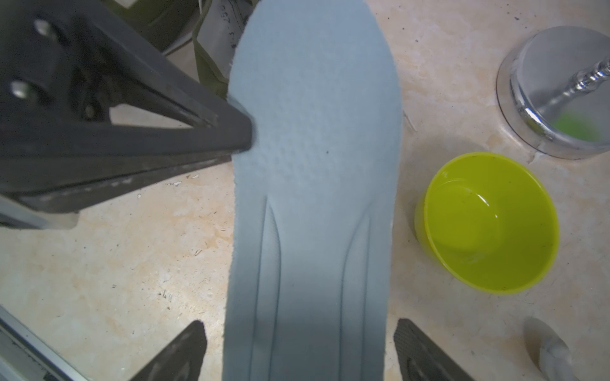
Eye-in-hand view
**Question:** the yellow-green bowl at (488, 223) less than 11 centimeters from the end effector fingertips
True or false?
**Answer:** False

**Question:** Would a 8.2 centimeters advance of the TCP along its approach vector fall short of the chrome stand at (554, 92)? True or false?
**Answer:** True

**Question:** To line the hand up with the pale blue insole at (313, 164), how far left or right, and how far up or down? Tell me briefly.
**Answer:** Shift it 0 centimeters right and 6 centimeters up.

**Question:** In the gripper's frame, where vertically is the chrome stand at (554, 92) compared with the gripper's line of pointing? Tell me briefly.
**Answer:** Around 8 centimeters up, I think.

**Question:** need to line the fingers up with the chrome stand at (554, 92), which way, left or right? Tell me briefly.
**Answer:** That's right.

**Question:** Is the pale blue insole at (313, 164) beyond where the jaws end up after a 4 centimeters advance along their pointing direction? True or false?
**Answer:** False

